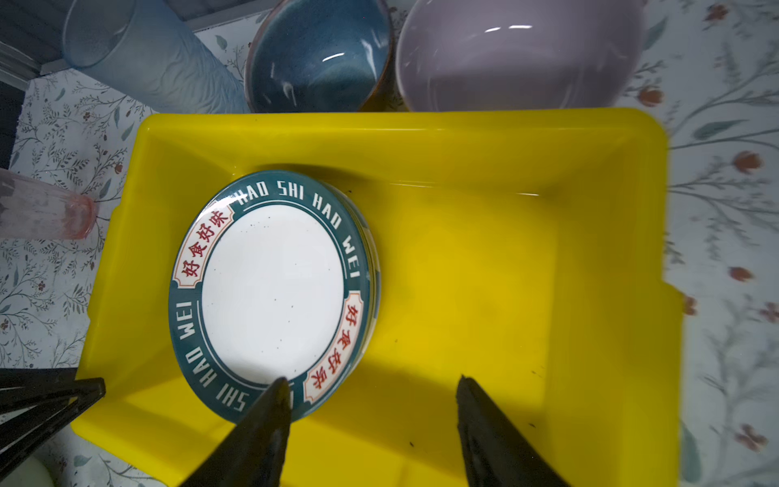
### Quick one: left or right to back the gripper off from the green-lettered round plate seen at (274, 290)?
right

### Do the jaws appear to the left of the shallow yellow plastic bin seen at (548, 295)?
yes

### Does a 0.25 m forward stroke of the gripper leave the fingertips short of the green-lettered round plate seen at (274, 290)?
no

